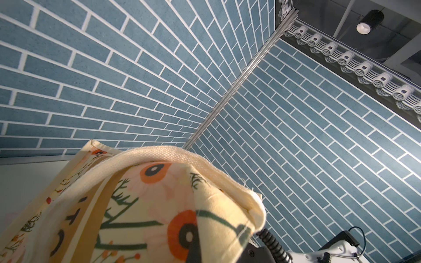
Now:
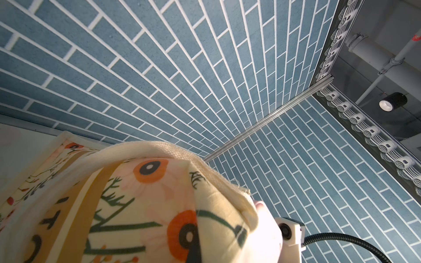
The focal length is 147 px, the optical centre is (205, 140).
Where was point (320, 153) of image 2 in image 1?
[299, 97]
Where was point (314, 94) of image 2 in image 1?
[281, 36]
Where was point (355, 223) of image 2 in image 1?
[344, 154]
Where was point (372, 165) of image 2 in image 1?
[352, 92]
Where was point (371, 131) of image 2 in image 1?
[346, 57]
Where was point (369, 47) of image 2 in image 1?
out of view
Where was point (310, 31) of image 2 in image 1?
out of view
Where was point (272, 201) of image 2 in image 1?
[263, 159]
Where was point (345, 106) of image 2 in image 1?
[315, 39]
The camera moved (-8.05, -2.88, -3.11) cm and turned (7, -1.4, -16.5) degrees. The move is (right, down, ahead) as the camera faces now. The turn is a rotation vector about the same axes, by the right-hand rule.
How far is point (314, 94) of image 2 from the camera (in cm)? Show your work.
In image 1: (281, 36)
Lens distortion: small, but non-square pixels can throw off triangulation
Depth by eye ≈ 81.6 cm
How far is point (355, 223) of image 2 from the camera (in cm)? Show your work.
In image 1: (344, 154)
Lens distortion: small, but non-square pixels can throw off triangulation
Depth by eye ≈ 62.6 cm
